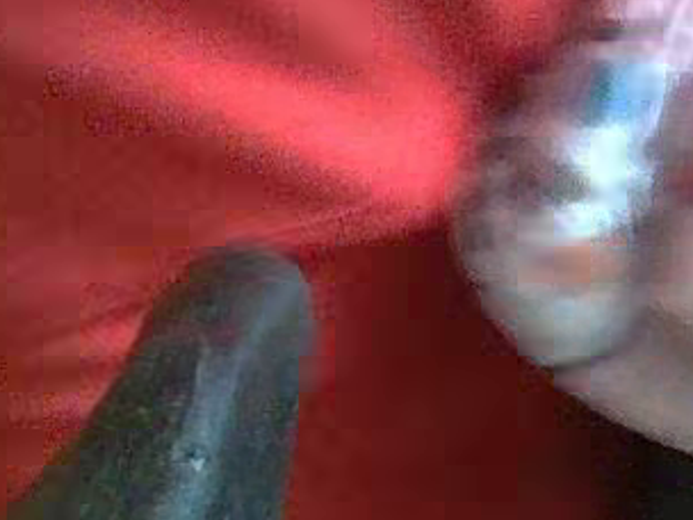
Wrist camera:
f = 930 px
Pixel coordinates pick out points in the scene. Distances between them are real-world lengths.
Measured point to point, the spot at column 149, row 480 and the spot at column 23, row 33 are 13.6cm apart.
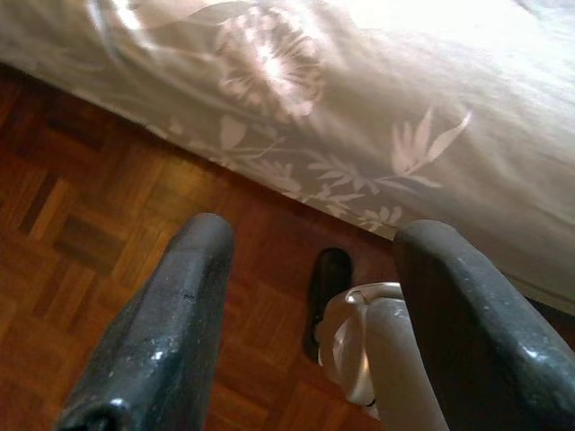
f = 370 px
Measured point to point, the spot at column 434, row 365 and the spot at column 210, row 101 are 32.3cm apart.
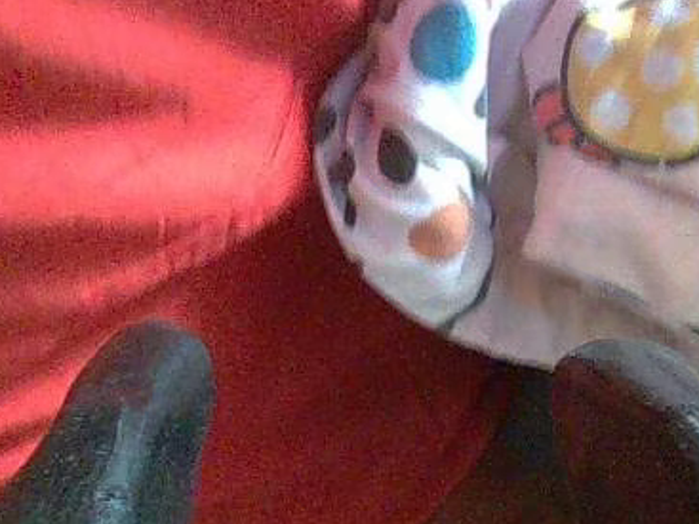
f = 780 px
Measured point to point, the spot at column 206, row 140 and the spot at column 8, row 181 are 7.1cm apart.
